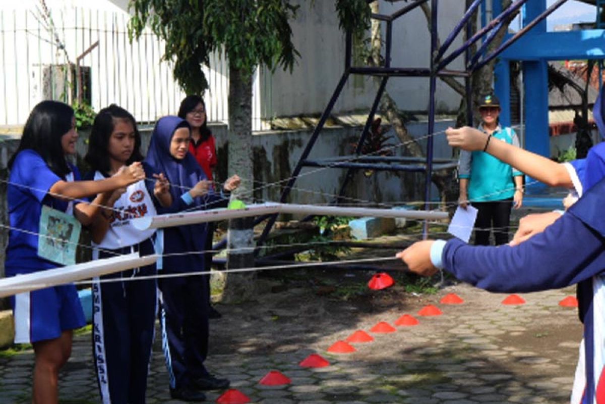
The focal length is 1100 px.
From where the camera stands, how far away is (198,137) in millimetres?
8875

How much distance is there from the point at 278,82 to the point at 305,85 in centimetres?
87

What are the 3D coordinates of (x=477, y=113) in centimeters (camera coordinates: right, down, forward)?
(202, -102, 1271)

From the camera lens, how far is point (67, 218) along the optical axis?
549cm

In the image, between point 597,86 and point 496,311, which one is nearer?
point 496,311

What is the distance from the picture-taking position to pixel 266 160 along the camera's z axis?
42.7 ft

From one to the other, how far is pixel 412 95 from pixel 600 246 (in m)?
14.9

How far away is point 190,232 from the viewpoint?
22.0ft

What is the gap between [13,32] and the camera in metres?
11.0

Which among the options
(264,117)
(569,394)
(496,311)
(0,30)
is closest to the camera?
(569,394)

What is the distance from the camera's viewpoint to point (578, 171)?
3.83 metres

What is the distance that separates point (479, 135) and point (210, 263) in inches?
213

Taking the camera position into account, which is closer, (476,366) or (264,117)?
(476,366)

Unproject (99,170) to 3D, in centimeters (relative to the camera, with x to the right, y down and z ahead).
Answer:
(-110, -17, 596)

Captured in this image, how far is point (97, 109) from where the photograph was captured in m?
11.4

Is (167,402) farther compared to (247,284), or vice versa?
(247,284)

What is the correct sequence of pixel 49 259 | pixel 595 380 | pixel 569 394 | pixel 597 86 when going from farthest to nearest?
pixel 597 86
pixel 569 394
pixel 49 259
pixel 595 380

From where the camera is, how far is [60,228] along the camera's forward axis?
215 inches

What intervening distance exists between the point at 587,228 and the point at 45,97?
28.7 feet

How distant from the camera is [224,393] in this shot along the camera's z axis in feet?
22.0

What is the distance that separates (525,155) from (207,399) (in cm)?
323

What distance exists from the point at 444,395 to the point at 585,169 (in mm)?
3331

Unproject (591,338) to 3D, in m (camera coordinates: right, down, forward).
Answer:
(0.88, 0.41, 3.34)
